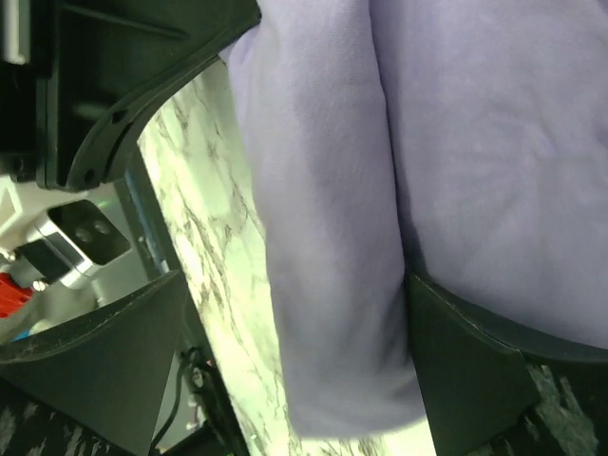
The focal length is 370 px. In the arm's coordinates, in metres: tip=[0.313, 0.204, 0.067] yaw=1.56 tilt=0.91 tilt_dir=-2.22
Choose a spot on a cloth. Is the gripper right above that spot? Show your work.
Cloth: pixel (429, 133)
Going straight down, the gripper lands at: (291, 279)
Error right in the image ~ 0.030 m
Error up in the image ~ 0.055 m
Image right, in the arm's axes = (cos(yaw), sin(yaw)) = (cos(1.56), sin(1.56)) = (0.011, 1.000)
Image up, in the arm's axes = (-sin(yaw), cos(yaw)) = (-1.000, 0.011)
Move = error right * image right + error up * image up = 0.030 * (0.011, 1.000) + 0.055 * (-1.000, 0.011) = (-0.055, 0.031) m
New position = tip + move = (0.313, 0.204) + (-0.055, 0.031) = (0.258, 0.235) m
Length of the move = sqrt((-0.055)**2 + 0.031**2) = 0.063 m
Lined up (within 0.02 m)? 0.063 >= 0.02, so no
